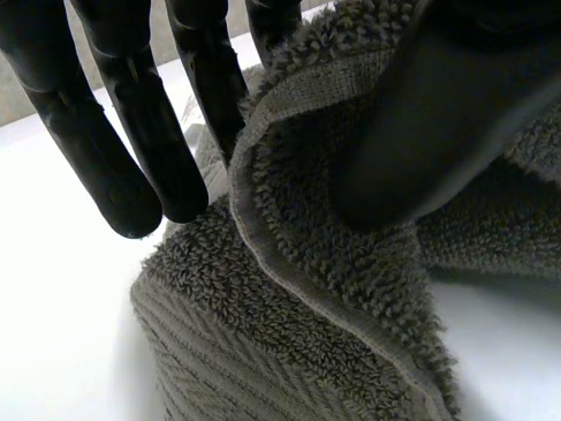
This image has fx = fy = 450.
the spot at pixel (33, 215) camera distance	13 inches
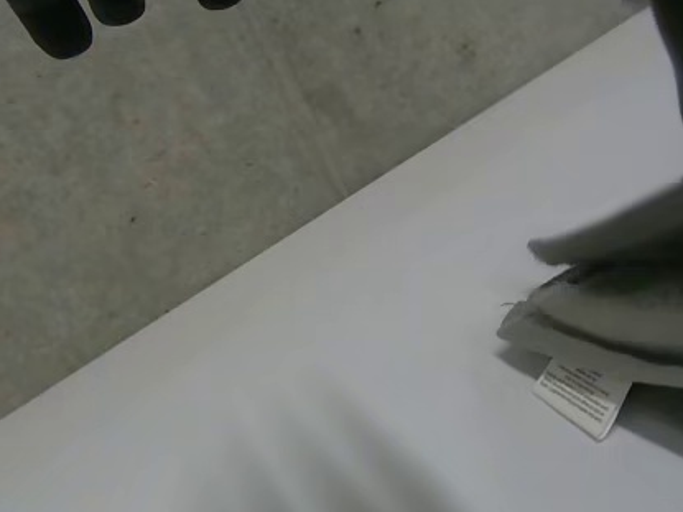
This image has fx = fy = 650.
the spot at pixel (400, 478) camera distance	11 inches
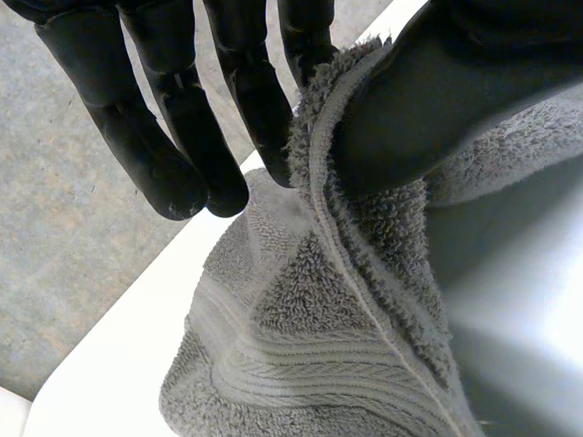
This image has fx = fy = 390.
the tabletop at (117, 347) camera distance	20 inches
